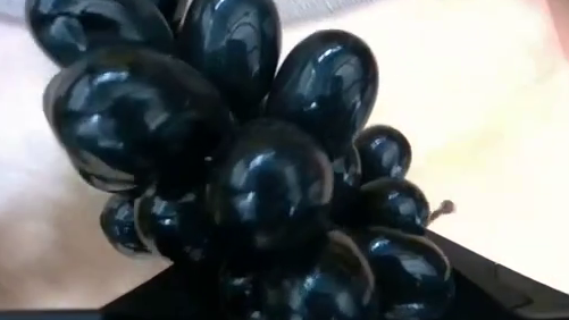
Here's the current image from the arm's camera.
Of the spot at 540,104 and the spot at 220,24, the lower depth value goes to the spot at 220,24.
Of the spot at 59,166 and the spot at 525,90, the lower depth value goes to the spot at 59,166.
The spot at 505,25 sits 128 millimeters from the camera.
The distance between the lens and the spot at 446,40 is 118 millimeters.
The direct distance between the spot at 220,24 and the spot at 59,166 works out to 47 millimeters.
The spot at 478,31 appears at a camera distance of 123 millimeters.
The spot at 540,104 and the spot at 505,25 sit about 33 millimeters from each other.
